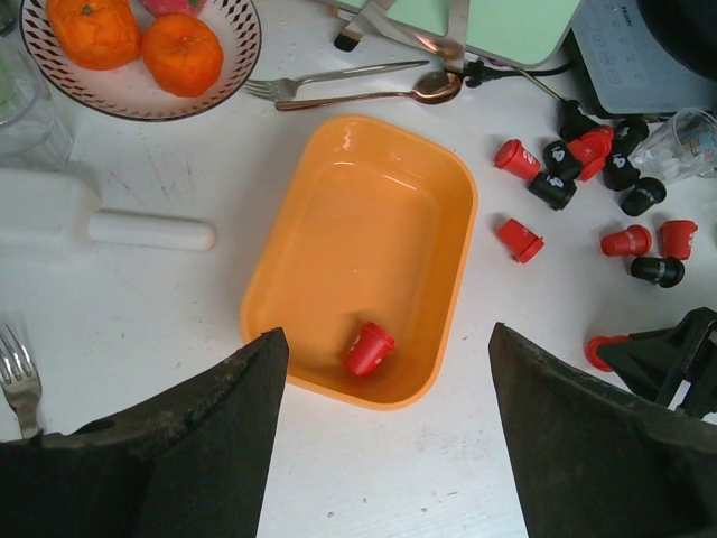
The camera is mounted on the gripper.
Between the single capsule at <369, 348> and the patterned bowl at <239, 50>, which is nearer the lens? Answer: single capsule
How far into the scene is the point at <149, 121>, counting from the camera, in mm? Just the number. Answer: 384
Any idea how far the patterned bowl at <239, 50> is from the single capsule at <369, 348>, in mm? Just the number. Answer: 323
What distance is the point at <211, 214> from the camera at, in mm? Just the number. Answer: 408
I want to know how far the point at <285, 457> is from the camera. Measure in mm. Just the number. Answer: 367
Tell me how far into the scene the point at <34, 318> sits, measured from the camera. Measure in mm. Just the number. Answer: 352
